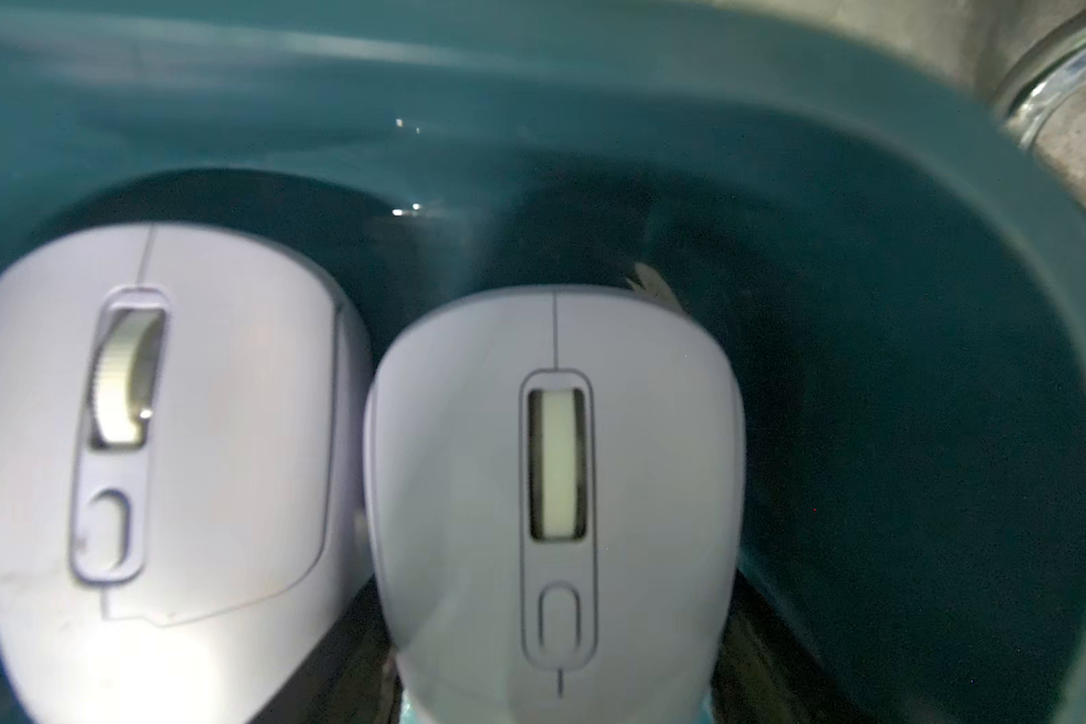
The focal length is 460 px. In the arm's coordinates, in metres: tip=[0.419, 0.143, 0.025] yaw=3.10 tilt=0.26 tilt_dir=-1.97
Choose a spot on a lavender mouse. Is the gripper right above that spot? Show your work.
Lavender mouse: pixel (557, 479)
Going straight down, the gripper lands at: (547, 580)
Error right in the picture ≈ -0.001 m
Error up in the picture ≈ 0.034 m
Picture right, in the arm's axes = (cos(yaw), sin(yaw)) = (cos(3.10), sin(3.10)) = (-0.999, 0.042)
Picture up, in the arm's axes = (-sin(yaw), cos(yaw)) = (-0.042, -0.999)
Move = error right × picture right + error up × picture up = -0.001 × (-0.999, 0.042) + 0.034 × (-0.042, -0.999) = (0.000, -0.034) m
New position = tip + move = (0.419, 0.143) + (0.000, -0.034) = (0.419, 0.109) m
Length of the move = √(0.000² + (-0.034)²) = 0.034 m
Lined up (within 0.02 m)? 0.034 ≥ 0.02, so no
